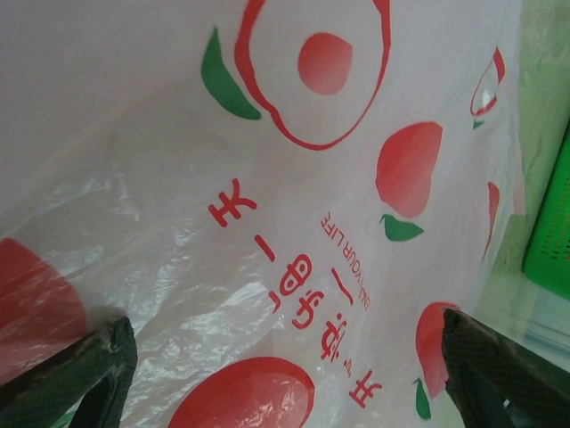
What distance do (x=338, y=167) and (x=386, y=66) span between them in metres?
0.048

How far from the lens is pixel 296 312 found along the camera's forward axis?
0.128 meters

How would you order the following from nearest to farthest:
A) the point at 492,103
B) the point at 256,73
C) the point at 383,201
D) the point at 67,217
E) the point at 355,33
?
the point at 67,217 < the point at 256,73 < the point at 355,33 < the point at 383,201 < the point at 492,103

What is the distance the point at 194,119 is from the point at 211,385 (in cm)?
8.3

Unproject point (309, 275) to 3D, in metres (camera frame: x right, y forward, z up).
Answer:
(0.011, 0.131, -0.024)

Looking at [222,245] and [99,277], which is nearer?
[99,277]

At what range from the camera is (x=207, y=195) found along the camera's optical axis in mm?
99

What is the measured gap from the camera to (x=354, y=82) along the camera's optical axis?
130 mm

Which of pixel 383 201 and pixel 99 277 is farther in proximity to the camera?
pixel 383 201

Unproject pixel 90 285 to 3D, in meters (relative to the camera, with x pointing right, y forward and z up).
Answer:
(-0.045, 0.082, -0.018)

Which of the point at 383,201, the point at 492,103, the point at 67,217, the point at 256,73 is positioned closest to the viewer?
the point at 67,217

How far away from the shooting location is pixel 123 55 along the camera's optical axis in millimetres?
79

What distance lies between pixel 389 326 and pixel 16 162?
17.5 cm

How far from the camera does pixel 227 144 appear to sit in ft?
0.327

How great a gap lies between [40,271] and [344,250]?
0.347 ft

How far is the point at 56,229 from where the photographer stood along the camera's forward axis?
0.249ft

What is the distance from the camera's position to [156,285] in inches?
3.66

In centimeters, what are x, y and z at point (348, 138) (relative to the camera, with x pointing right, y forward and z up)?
(2.6, 13.6, 2.9)

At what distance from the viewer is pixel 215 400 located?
0.113 meters

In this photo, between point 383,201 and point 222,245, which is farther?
point 383,201

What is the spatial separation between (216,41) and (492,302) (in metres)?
0.446

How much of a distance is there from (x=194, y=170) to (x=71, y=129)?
30mm

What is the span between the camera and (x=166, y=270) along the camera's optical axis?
0.094m
